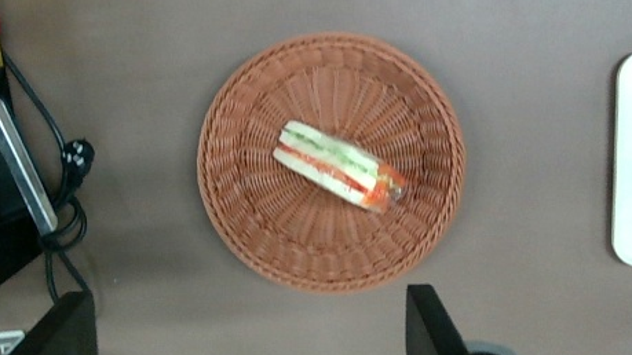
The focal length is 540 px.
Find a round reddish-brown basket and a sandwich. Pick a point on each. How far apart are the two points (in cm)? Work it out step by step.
Round reddish-brown basket: at (238, 234), depth ≈ 60.6 cm
Sandwich: at (340, 168), depth ≈ 53.5 cm
Difference across the image ≈ 14.0 cm
Depth difference = 60.6 − 53.5 = 7.1 cm
Straight-line distance = √(difference across the image² + depth difference²) = √(14.0² + 7.1²) = 15.7 cm
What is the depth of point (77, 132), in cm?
63.4
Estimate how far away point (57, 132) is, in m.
0.630
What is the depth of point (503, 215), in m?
0.651
